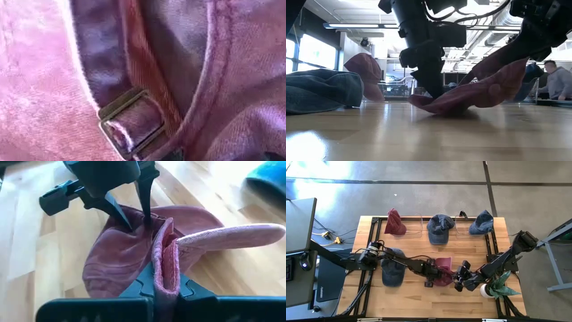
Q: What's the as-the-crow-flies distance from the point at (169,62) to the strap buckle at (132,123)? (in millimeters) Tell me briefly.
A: ~31 millimetres
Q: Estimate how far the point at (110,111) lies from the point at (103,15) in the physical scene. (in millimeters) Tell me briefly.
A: roughly 36 millimetres
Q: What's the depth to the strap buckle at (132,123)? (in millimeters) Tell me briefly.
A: Depth: 120 millimetres.
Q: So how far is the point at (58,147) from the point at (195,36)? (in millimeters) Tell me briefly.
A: Estimated: 76 millimetres.
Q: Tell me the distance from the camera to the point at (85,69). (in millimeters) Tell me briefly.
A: It's about 125 millimetres away.
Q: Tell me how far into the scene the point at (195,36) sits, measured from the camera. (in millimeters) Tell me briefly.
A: 127 millimetres from the camera.
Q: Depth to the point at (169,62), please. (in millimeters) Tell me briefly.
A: 132 millimetres.
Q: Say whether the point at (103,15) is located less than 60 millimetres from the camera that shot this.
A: No
